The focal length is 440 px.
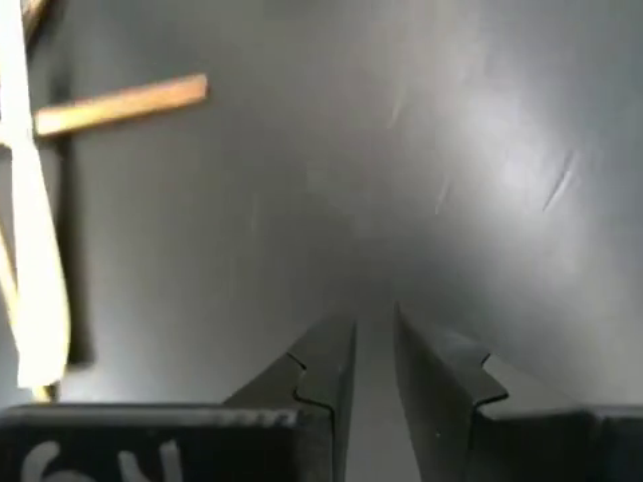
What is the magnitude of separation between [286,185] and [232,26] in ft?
0.270

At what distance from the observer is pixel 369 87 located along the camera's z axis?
185 millimetres

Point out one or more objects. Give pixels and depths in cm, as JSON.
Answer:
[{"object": "gold stick", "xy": [114, 106], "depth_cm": 21.6}]

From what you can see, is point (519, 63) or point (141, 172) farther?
point (141, 172)

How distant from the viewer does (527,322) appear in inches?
6.37

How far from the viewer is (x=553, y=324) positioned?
15.9 centimetres

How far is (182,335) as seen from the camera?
0.204 m

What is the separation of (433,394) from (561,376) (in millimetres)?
112

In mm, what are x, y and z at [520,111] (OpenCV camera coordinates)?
(78, -50, 167)

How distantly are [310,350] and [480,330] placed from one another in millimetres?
113

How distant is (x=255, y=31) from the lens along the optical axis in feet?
0.662

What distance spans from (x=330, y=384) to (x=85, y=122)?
21.1 cm

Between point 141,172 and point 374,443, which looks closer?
point 374,443

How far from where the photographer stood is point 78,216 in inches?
8.83

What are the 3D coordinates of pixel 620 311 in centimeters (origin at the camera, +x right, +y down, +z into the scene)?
(10.9, 2.6, 15.3)

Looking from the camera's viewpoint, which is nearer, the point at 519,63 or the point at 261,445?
the point at 261,445

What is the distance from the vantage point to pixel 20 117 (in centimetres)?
21.6

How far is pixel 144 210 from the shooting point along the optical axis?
0.214 metres
